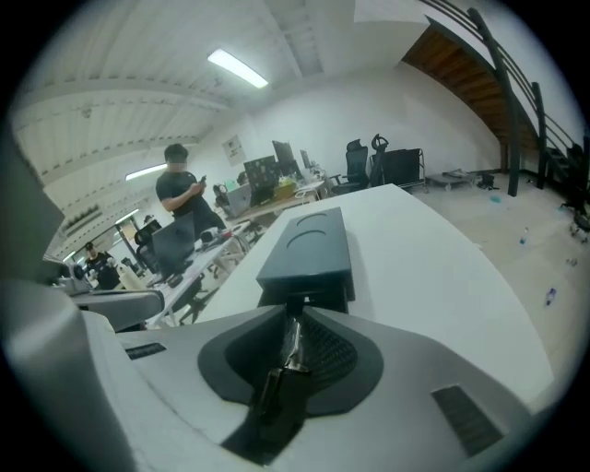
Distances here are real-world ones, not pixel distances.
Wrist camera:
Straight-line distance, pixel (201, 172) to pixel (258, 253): 14.7 ft.
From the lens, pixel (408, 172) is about 7.3 ft away.
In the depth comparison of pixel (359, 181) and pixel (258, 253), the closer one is pixel (258, 253).
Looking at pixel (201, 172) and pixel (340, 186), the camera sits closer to pixel (340, 186).
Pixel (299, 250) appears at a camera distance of 0.9 ft.
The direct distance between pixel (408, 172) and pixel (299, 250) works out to 11.0 ft.
